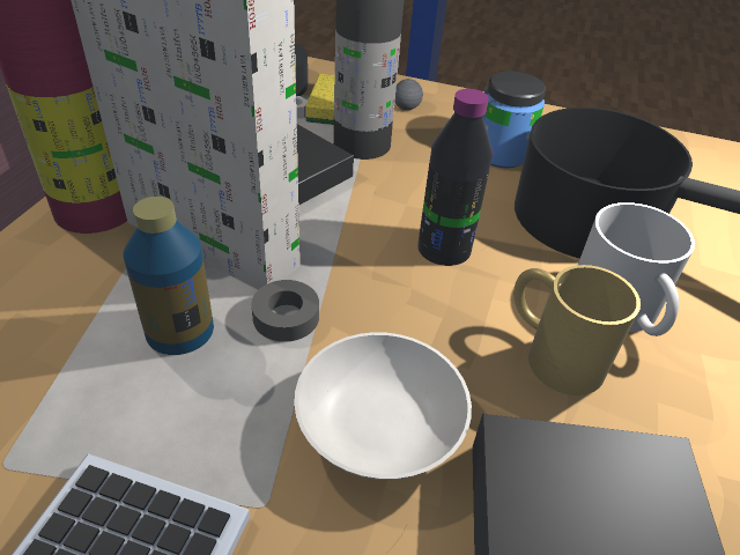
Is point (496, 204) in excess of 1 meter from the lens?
No.
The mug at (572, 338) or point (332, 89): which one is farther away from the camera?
Point (332, 89) is the more distant one.
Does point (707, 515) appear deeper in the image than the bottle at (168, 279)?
No.
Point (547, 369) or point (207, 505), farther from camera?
It would be point (547, 369).
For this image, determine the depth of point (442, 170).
That's 0.587 meters.
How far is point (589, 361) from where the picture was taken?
It's 0.512 meters away.
